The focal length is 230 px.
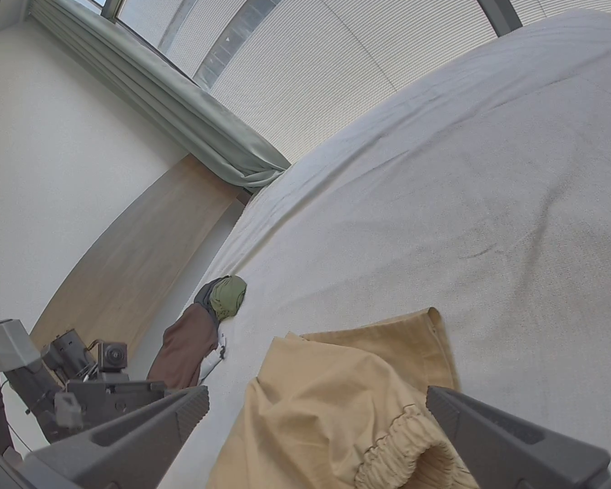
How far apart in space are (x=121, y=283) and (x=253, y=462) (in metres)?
1.00

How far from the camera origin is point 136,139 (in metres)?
1.13

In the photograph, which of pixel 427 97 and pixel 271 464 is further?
pixel 427 97

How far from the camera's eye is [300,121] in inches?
48.17

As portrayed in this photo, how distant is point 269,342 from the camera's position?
34.3 cm

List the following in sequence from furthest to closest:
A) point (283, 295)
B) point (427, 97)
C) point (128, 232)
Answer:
point (128, 232), point (427, 97), point (283, 295)

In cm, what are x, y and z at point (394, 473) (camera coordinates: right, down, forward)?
(4.6, 11.7, 8.3)

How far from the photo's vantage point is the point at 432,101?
532 millimetres

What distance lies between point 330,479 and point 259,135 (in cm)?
143.1

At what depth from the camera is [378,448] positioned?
98mm

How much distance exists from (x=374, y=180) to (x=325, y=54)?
93.9cm

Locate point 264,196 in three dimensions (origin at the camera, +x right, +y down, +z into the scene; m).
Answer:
(-0.209, -0.246, 1.199)

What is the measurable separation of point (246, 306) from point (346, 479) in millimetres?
420

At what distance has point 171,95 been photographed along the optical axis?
3.522 ft

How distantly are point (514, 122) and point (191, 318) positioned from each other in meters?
0.78

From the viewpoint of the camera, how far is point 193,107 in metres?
1.11

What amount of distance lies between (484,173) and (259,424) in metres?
0.37

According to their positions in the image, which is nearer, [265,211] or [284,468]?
[284,468]

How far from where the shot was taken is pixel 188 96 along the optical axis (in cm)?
108.1

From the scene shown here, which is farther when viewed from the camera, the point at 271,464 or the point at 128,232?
the point at 128,232

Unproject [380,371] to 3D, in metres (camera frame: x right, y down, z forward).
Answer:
(0.054, 0.090, 0.148)

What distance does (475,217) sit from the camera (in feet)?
0.71

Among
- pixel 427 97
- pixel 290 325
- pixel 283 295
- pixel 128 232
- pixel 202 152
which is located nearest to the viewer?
pixel 290 325
